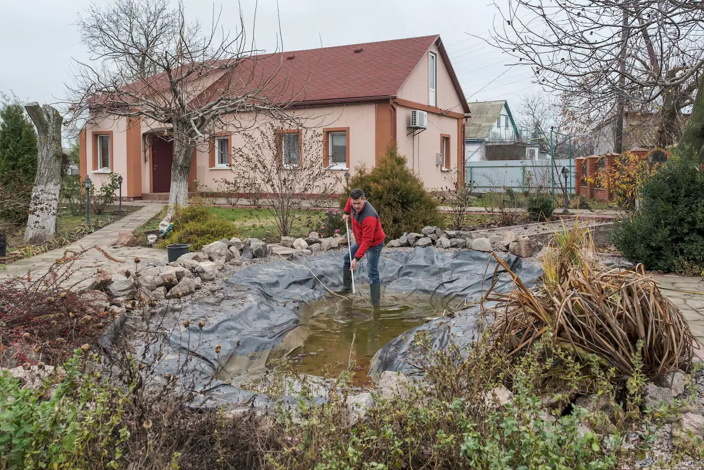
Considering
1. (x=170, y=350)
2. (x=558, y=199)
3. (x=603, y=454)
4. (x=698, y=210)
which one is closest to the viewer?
(x=603, y=454)

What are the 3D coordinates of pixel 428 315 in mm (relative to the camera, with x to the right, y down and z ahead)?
(918, 971, 6875)

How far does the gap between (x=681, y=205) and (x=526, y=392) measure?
6.26m

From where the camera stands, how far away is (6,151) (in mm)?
14797

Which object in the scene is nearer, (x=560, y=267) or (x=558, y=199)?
(x=560, y=267)

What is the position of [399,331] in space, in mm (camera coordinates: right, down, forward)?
(519, 1060, 6258)

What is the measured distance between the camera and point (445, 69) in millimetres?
21797

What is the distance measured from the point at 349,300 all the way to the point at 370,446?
5.43 metres

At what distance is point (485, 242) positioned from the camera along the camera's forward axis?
934cm

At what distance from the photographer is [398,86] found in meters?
18.4

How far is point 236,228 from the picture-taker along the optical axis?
11.0 m

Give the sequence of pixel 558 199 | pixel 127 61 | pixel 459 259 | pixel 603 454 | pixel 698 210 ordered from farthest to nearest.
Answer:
1. pixel 558 199
2. pixel 127 61
3. pixel 459 259
4. pixel 698 210
5. pixel 603 454

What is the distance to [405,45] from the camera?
20625 millimetres

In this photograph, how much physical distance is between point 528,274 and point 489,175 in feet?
66.9

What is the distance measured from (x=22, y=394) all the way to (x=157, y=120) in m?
9.74

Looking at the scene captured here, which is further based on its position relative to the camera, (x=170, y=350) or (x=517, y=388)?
(x=170, y=350)

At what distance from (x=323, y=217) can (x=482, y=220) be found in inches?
165

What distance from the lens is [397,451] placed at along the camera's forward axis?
2.27 meters

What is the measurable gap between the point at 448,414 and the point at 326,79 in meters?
19.0

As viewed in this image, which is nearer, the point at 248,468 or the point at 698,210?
the point at 248,468

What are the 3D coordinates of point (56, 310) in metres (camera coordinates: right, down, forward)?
(-2.35, 0.60, 4.55)

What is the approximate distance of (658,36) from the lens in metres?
8.03

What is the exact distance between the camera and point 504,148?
129ft
